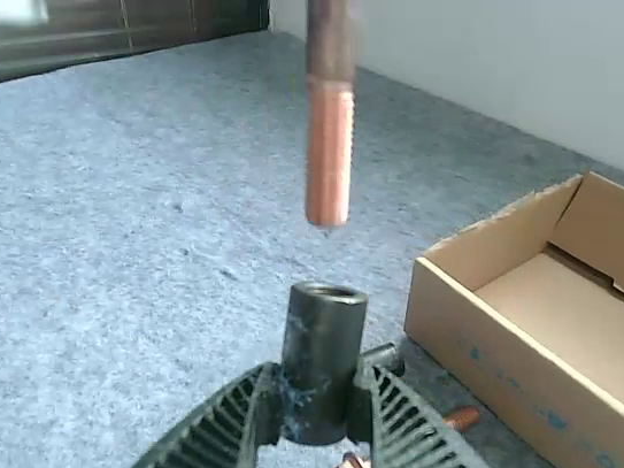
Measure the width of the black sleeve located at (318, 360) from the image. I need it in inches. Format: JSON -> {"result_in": 0.6}
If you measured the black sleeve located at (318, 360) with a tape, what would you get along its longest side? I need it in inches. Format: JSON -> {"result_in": 1.4}
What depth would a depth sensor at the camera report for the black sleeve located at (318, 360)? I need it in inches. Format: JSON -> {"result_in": 4.3}
